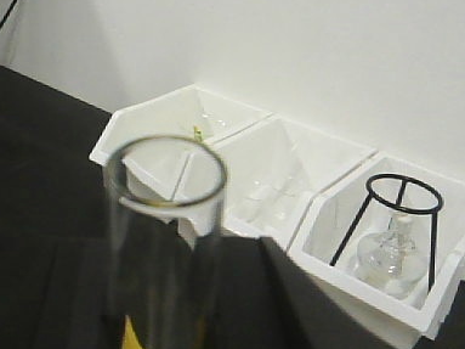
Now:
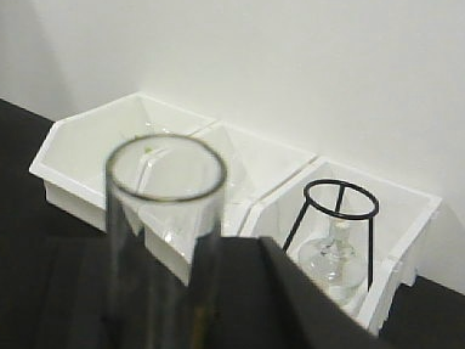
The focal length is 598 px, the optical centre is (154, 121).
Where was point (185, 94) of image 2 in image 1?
[241, 87]
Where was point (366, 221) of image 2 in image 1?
[429, 216]
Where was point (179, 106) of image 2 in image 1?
[234, 99]
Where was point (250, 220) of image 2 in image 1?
[312, 212]
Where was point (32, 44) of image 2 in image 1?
[88, 35]
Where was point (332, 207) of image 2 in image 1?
[394, 201]
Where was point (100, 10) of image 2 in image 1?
[157, 3]
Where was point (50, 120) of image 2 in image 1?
[106, 111]
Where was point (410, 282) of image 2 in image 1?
out of view
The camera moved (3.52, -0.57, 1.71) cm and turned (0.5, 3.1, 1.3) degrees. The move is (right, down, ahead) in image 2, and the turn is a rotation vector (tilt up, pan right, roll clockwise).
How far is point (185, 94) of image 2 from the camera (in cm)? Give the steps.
Match in image 1: (241, 87)
Lens distortion: small
With the camera's turn undone = (241, 87) rotated by (-0.5, -3.1, -1.3) degrees = (207, 91)
Shift in x = 207 − 185 = 22 px
Pixels from centre = 207 − 154 = 53 px
Depth = (focal length × move right − pixels from centre × move ahead) ÷ shift = (598 × 3.52 − 53 × 1.71) ÷ 22 = (2104.96 − 90.63) ÷ 22 = 2014.33 ÷ 22 = 91.6 cm
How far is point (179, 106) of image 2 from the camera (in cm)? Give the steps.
Match in image 1: (234, 99)
Lens distortion: small
With the camera's turn undone = (234, 99) rotated by (-0.5, -3.1, -1.3) degrees = (201, 103)
Shift in x = 201 − 179 = 22 px
Pixels from centre = 201 − 154 = 47 px
Depth = (focal length × move right − pixels from centre × move ahead) ÷ shift = (598 × 3.52 − 47 × 1.71) ÷ 22 = (2104.96 − 80.37) ÷ 22 = 2024.59 ÷ 22 = 92.0 cm
